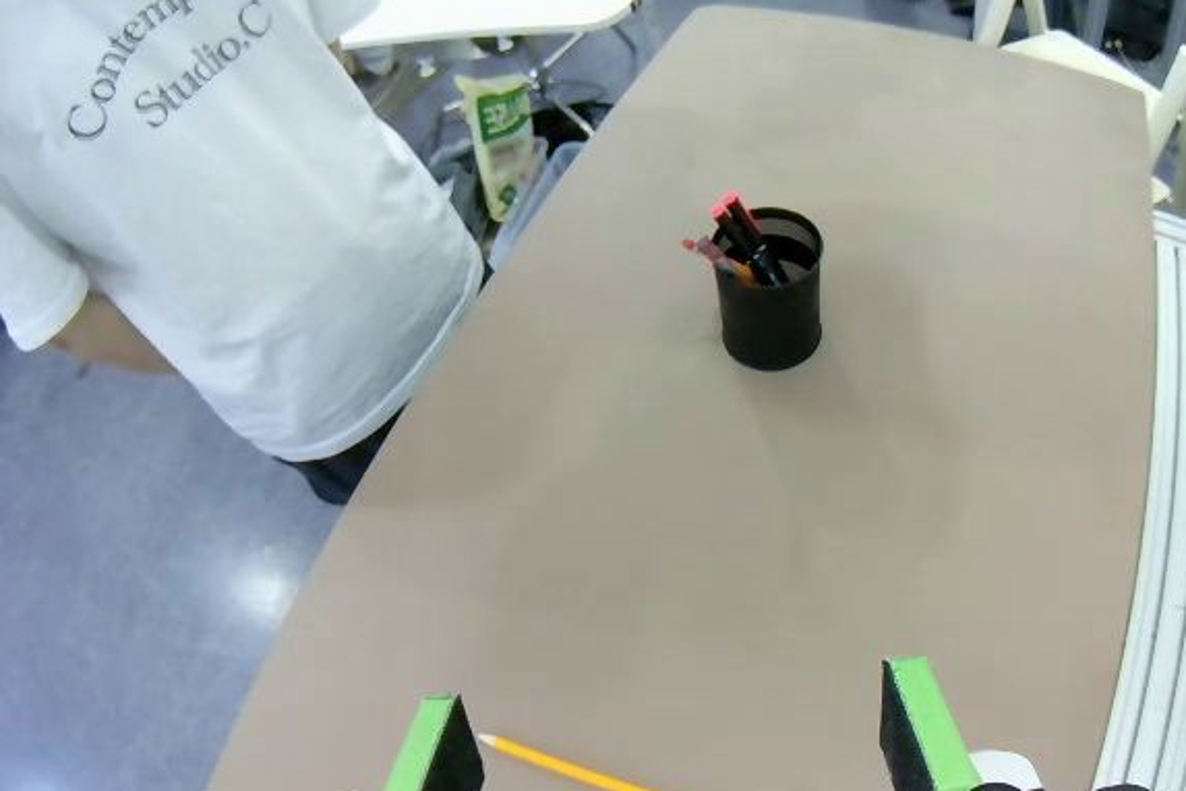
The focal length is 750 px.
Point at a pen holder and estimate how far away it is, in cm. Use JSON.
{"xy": [771, 290], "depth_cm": 51.0}
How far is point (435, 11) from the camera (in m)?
1.035
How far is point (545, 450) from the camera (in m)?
0.592
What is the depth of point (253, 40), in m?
0.491
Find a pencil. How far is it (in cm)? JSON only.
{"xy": [605, 785], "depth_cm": 46.1}
